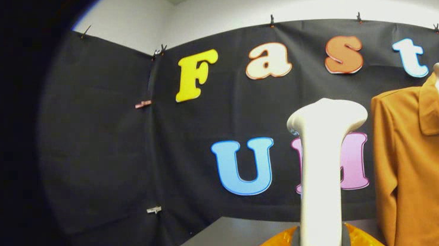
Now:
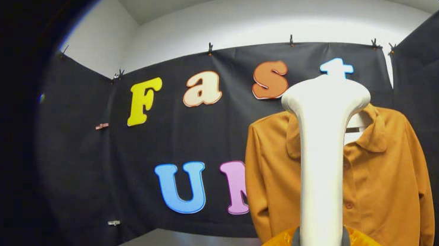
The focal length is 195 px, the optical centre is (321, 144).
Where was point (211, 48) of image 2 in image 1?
[273, 20]
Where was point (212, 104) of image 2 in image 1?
[281, 76]
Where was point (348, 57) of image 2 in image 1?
[416, 38]
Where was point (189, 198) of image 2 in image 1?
[253, 177]
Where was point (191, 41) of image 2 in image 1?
[246, 15]
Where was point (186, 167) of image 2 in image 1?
[250, 143]
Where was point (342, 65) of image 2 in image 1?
[412, 45]
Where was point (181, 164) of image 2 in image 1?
[245, 141]
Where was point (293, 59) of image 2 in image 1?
[365, 36]
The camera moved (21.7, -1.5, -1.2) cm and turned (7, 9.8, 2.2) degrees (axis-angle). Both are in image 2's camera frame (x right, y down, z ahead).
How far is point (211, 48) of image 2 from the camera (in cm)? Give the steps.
In image 1: (273, 20)
Lens distortion: too large to triangulate
Depth by eye ≈ 91.6 cm
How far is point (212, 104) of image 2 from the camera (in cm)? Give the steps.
In image 1: (281, 76)
Lens distortion: too large to triangulate
Depth by eye ≈ 89.3 cm
